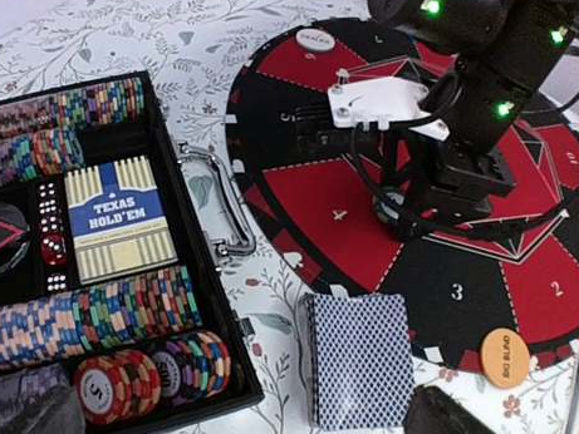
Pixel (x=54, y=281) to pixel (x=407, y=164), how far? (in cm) about 28.8 centimeters
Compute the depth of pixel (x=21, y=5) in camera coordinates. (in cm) about 41.1 centimeters
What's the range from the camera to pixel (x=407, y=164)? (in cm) about 35.6 centimeters
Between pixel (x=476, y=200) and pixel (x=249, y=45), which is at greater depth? pixel (x=249, y=45)
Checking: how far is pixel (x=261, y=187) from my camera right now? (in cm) about 34.4 centimeters
